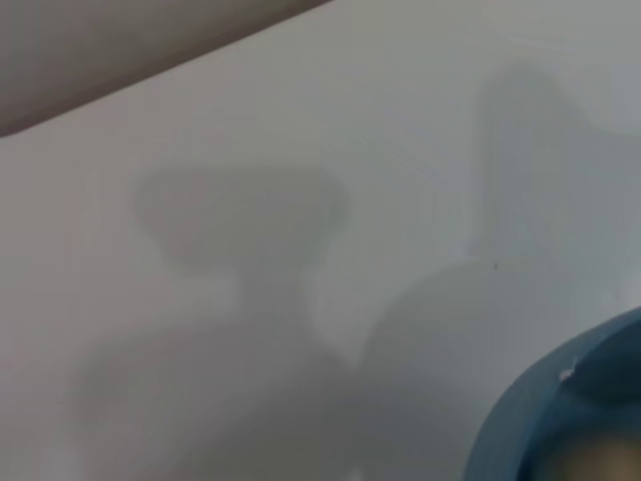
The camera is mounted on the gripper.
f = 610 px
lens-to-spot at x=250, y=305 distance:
297 millimetres
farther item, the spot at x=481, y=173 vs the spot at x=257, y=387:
The spot at x=481, y=173
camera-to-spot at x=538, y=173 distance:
334 millimetres
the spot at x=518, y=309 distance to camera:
305 millimetres
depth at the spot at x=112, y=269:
298 millimetres
